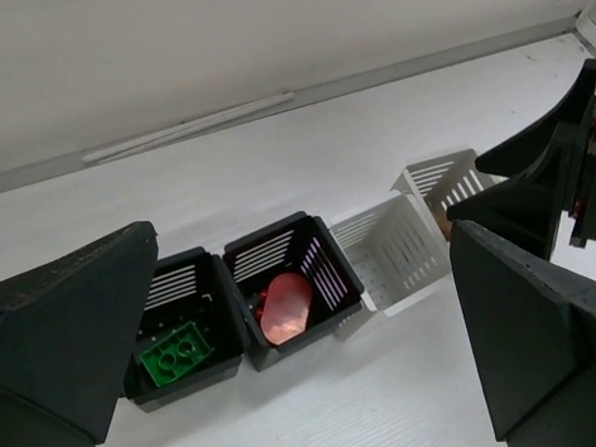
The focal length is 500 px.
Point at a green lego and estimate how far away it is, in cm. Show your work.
Position in the image: (182, 350)
Opposite edges: (149, 373), (202, 337)
Apparent span = √((202 − 149)² + (373 − 337)²) = 64 px
Actual span ≈ 4.9 cm
Depth = focal length × actual span / apparent span = 500 × 4.9 / 64 = 38.3 cm
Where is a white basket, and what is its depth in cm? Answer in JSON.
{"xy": [393, 243], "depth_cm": 45.3}
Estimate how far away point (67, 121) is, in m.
0.464
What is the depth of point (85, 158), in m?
0.493
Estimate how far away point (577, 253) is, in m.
0.546
